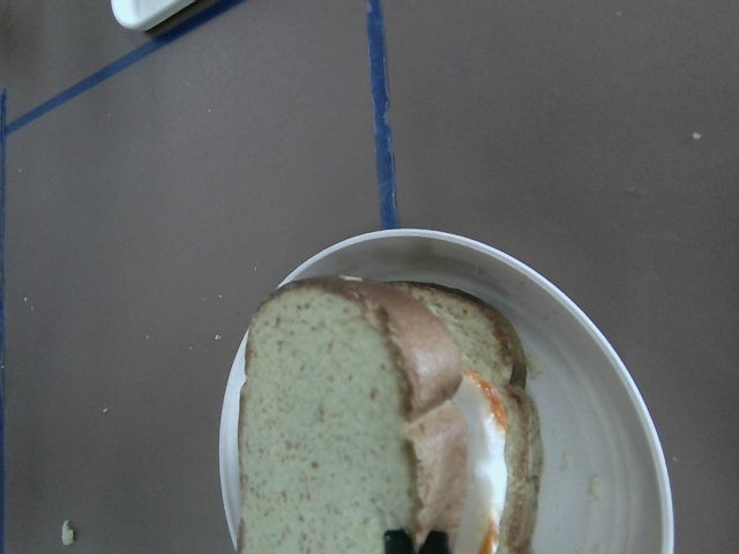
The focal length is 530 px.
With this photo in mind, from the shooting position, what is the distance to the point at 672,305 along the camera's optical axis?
19.4 centimetres

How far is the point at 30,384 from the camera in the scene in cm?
43.8

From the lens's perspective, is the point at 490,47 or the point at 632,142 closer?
the point at 632,142

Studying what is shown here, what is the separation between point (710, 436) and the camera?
0.608 ft

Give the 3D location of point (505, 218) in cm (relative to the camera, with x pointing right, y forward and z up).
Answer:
(5.8, 22.9, 2.4)

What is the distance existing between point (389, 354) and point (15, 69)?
516 mm

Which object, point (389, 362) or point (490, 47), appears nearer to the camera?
point (389, 362)

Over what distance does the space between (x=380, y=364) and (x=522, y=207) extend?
0.117 m

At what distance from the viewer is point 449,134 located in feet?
0.805

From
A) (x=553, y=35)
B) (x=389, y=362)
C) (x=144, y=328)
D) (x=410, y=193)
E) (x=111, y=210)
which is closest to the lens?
(x=389, y=362)

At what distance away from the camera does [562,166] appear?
21.7 cm

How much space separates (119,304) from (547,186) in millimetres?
300

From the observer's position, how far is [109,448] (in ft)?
1.228

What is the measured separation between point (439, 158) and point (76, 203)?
307 mm

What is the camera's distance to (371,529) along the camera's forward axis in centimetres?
14.1

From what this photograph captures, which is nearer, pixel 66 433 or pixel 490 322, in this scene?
pixel 490 322

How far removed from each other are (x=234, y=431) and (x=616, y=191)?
0.730 feet

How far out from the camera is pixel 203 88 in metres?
0.339

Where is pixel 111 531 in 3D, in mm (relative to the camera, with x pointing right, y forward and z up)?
(-180, 368, -177)

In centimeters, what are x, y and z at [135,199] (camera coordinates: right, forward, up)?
(-16.4, 37.2, 5.3)

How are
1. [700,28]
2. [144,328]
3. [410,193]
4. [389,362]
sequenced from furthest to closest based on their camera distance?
[144,328] → [410,193] → [700,28] → [389,362]

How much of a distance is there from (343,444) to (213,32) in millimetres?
291

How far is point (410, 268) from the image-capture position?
23.8 centimetres
